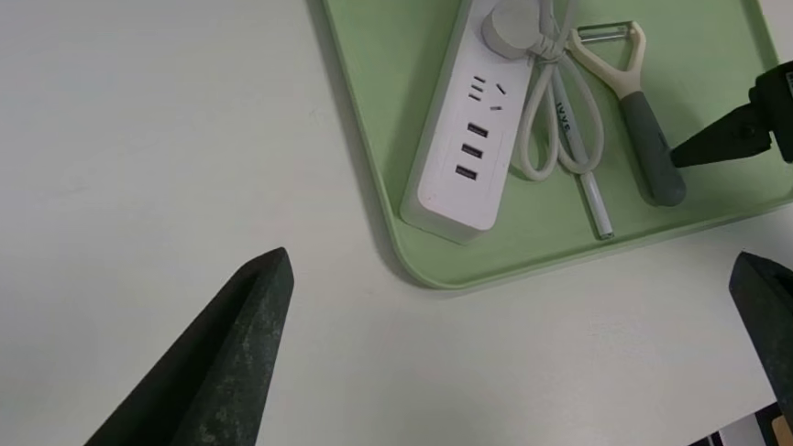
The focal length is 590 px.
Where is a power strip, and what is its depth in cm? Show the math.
Pixel: (451, 204)
Edge pixels: (438, 82), (522, 106)
Size in pixels = sqrt((522 - 438)**2 + (106 - 82)**2) = 87 px
Real size ~ 5.2 cm
Distance = focal length * real size / size in pixels = 590 * 5.2 / 87 = 35.3 cm
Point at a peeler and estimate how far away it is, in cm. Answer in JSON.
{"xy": [663, 177], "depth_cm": 40.8}
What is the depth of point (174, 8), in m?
0.314
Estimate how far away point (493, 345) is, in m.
0.353
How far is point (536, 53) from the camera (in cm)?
36.0
